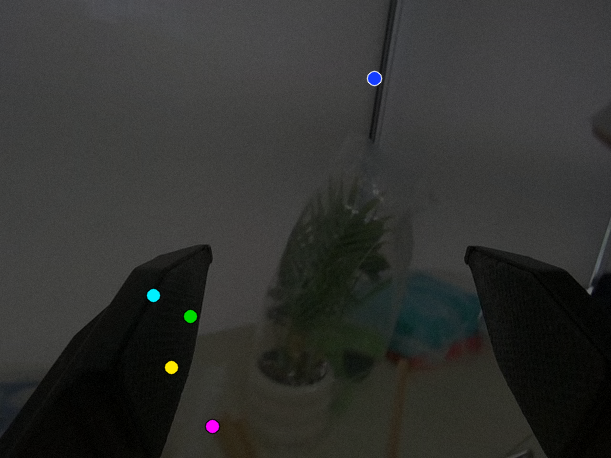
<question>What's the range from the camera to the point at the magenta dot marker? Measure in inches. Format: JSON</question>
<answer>{"estimate_in": 16.4}</answer>
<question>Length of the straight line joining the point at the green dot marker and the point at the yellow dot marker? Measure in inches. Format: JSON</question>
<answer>{"estimate_in": 0.6}</answer>
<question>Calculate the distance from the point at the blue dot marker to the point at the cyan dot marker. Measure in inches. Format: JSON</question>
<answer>{"estimate_in": 32.9}</answer>
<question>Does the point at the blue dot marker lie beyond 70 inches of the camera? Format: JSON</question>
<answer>{"estimate": false}</answer>
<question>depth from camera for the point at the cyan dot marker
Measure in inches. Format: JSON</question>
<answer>{"estimate_in": 2.7}</answer>
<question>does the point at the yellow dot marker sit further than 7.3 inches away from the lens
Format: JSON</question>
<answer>{"estimate": false}</answer>
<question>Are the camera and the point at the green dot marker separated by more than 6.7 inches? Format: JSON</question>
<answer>{"estimate": false}</answer>
